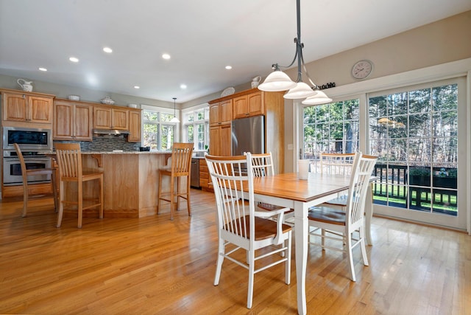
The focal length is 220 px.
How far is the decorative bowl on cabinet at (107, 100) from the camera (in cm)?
582.8
